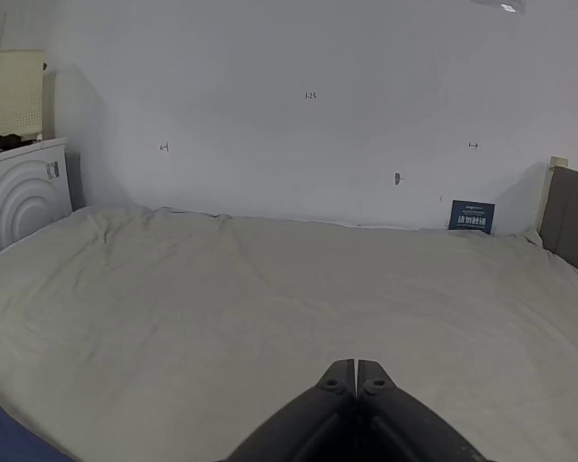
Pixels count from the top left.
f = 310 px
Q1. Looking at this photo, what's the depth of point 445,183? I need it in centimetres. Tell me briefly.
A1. The depth is 100.5 centimeters.

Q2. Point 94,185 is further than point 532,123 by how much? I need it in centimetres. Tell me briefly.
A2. Point 94,185 sits 62.1 centimeters further back.

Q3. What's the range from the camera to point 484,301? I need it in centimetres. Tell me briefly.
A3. 55.7 centimeters, roughly.

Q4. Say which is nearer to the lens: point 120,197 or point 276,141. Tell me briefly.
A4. Point 276,141 is in front.

